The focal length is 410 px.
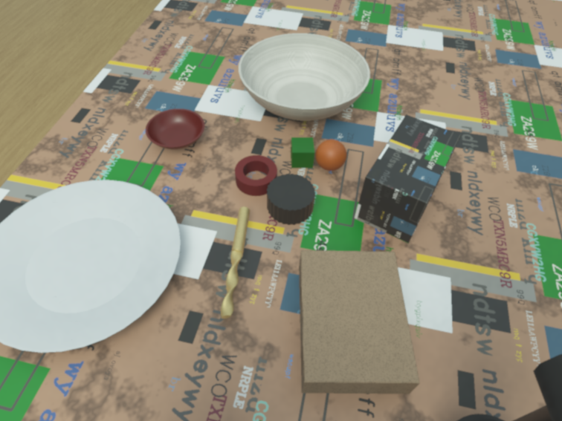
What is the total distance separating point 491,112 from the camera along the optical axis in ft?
2.030

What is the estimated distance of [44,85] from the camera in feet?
5.832

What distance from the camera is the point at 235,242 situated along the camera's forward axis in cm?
45.1

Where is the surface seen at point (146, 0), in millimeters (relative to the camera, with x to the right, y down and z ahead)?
(-735, -1146, 2265)

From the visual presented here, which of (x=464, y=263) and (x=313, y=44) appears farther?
(x=313, y=44)

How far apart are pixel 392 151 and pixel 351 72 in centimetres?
22.0

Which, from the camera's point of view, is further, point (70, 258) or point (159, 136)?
point (159, 136)

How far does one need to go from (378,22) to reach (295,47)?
0.226m

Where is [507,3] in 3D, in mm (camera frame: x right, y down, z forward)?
(462, -422, 838)

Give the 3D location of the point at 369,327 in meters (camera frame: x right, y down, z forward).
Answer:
(0.079, 0.106, 0.370)

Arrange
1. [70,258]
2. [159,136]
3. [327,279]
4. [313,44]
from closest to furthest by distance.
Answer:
1. [327,279]
2. [70,258]
3. [159,136]
4. [313,44]

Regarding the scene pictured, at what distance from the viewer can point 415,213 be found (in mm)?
429

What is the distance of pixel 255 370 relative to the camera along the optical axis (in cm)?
38.0

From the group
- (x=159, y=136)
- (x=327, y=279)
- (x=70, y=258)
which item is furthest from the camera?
(x=159, y=136)

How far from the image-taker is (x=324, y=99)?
2.045 feet

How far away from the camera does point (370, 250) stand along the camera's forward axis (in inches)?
18.20

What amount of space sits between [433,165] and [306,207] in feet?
0.476

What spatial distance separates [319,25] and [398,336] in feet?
1.989

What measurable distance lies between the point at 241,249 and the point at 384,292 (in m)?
0.155

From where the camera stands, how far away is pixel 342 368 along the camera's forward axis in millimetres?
348

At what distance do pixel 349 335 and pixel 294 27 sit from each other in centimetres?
59.5

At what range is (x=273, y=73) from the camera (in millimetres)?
644
